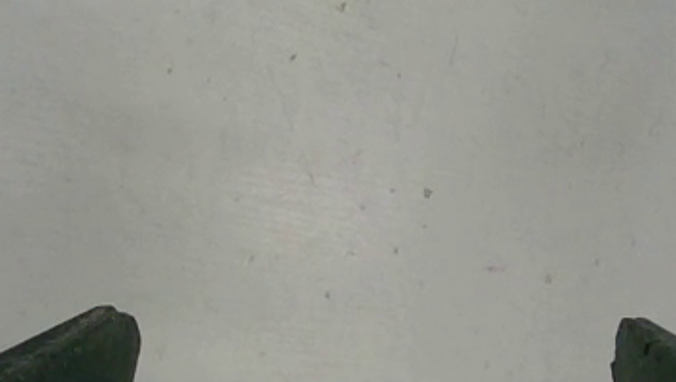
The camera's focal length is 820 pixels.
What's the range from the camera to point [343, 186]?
around 328 mm
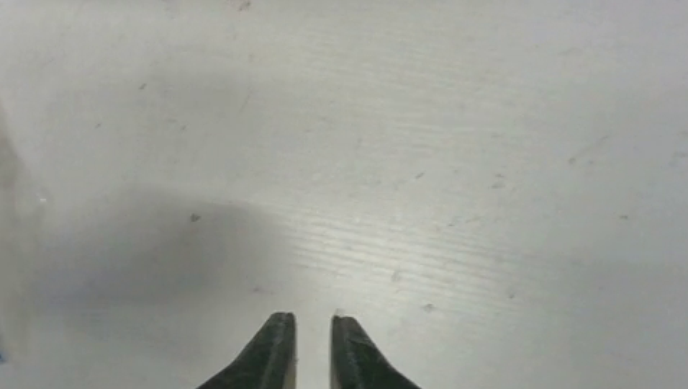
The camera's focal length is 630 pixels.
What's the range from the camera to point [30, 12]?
around 391 mm
